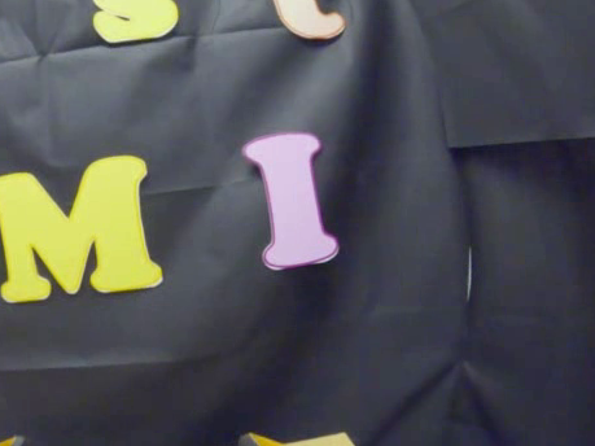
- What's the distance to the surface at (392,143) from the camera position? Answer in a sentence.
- Looking through the camera, the surface at (392,143) is about 93.2 centimetres away.
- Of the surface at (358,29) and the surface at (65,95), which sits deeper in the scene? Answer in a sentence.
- Of the surface at (358,29) and the surface at (65,95), the more remote from the camera is the surface at (358,29).
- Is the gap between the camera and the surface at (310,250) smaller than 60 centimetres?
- No.
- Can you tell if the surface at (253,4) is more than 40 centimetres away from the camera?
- Yes.
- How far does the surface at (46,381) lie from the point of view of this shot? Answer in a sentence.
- In camera coordinates, the surface at (46,381) has a depth of 68.1 centimetres.
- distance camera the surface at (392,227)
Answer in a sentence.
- The camera sees the surface at (392,227) at a depth of 92.7 centimetres.
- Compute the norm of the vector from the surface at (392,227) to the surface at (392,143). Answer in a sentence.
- The surface at (392,227) and the surface at (392,143) are 21.4 centimetres apart.
